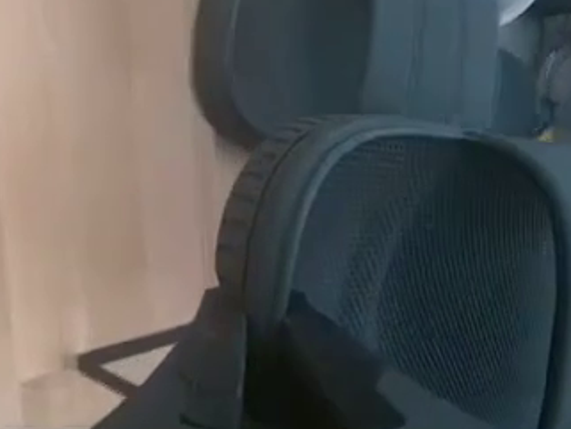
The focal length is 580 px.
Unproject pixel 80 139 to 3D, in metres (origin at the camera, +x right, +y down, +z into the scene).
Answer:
(-0.126, -0.046, 0.343)

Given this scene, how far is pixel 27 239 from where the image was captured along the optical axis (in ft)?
1.046

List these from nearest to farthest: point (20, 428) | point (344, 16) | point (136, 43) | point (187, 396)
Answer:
1. point (187, 396)
2. point (344, 16)
3. point (20, 428)
4. point (136, 43)

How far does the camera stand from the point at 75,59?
0.339m

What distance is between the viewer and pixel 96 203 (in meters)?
0.352

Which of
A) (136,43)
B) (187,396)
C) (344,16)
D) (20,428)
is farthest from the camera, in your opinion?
(136,43)

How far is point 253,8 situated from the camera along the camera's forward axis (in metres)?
0.213

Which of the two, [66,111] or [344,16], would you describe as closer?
[344,16]

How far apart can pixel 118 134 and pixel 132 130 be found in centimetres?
1.1

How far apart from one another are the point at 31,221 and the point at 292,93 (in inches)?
7.29

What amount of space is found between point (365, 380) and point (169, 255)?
333 millimetres

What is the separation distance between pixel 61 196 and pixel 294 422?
288mm

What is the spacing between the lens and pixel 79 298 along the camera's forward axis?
0.344 m

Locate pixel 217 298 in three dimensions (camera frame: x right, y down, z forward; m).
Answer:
(-0.012, 0.015, 0.101)

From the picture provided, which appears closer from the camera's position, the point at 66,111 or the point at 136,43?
the point at 66,111

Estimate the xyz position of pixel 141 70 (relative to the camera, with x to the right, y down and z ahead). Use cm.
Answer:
(-9.5, -9.4, 37.3)

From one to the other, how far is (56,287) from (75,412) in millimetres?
80

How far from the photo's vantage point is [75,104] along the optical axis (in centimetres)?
34.0

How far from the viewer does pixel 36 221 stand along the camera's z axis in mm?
323

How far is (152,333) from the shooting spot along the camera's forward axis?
15.13 inches

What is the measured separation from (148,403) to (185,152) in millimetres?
349

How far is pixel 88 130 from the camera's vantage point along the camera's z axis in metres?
0.347

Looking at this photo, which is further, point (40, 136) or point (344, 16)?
point (40, 136)
